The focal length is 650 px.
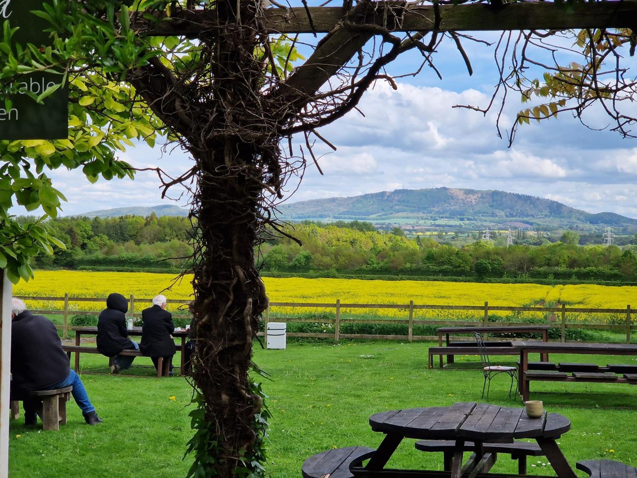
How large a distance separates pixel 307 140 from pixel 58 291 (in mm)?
24666

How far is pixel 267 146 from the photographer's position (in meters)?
2.96

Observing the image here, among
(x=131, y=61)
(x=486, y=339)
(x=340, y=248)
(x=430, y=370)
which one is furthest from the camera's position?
(x=340, y=248)

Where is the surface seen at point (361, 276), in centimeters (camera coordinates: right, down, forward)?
(200, 177, 3041)

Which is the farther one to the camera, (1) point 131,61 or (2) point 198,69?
(2) point 198,69

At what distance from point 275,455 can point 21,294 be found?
65.3 ft

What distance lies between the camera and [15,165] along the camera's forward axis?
155 inches

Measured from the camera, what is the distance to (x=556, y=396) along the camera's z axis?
9391 mm

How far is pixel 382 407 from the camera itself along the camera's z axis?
27.3ft

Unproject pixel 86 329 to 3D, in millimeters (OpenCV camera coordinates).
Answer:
(-4145, 1615, 11570)

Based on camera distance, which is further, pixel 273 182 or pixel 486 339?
pixel 486 339

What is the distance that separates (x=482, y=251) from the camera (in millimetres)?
31328

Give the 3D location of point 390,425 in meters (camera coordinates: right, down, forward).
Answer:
(0.45, 1.15, 3.99)

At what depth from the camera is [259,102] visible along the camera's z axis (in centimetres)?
291

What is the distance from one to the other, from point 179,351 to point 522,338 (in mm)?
8439

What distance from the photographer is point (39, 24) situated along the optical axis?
7.95 ft

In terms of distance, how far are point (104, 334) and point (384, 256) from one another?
22.9 metres

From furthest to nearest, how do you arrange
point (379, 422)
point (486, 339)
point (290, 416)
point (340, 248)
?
point (340, 248), point (486, 339), point (290, 416), point (379, 422)

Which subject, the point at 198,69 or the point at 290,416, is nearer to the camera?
the point at 198,69

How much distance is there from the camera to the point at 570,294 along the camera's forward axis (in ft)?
86.8

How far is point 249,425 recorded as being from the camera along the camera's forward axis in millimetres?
3111

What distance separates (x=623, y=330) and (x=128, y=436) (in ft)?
48.4

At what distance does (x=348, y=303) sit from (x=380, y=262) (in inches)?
370
